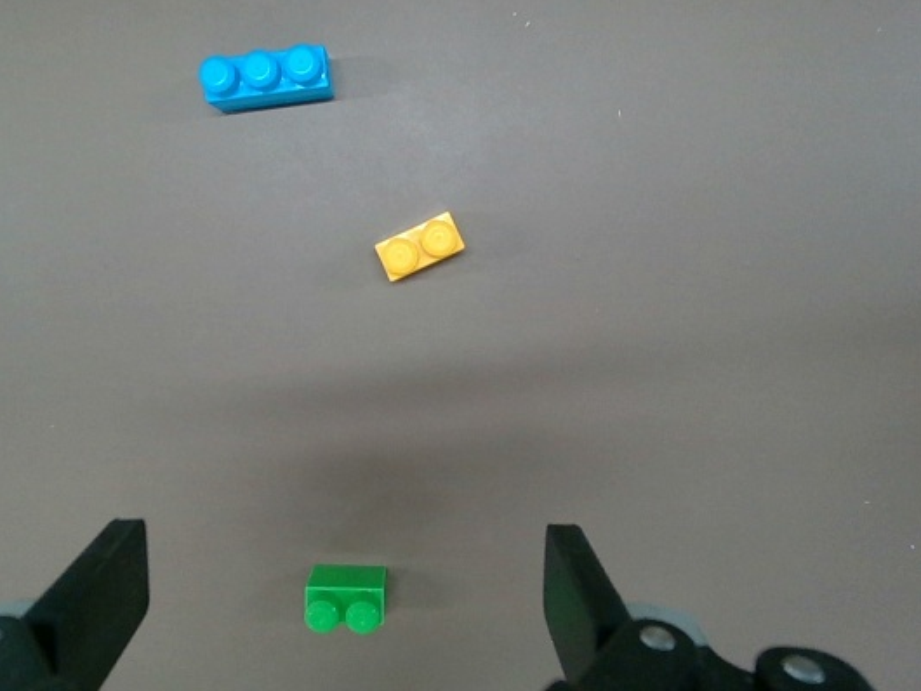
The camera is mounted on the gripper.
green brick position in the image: (344,601)
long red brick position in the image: Long red brick not visible.
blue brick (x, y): (265,78)
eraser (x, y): Not in frame.
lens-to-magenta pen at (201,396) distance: No magenta pen visible.
